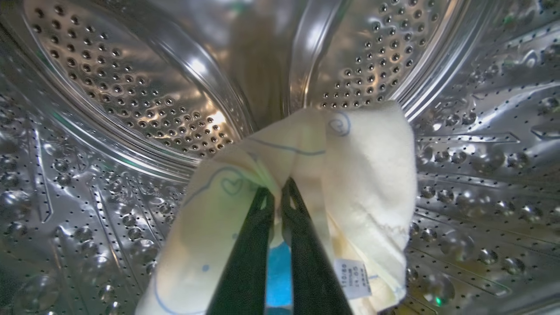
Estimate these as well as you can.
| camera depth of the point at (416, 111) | 0.233 m |
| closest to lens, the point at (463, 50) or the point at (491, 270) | the point at (491, 270) |
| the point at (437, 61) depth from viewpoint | 0.213 m |
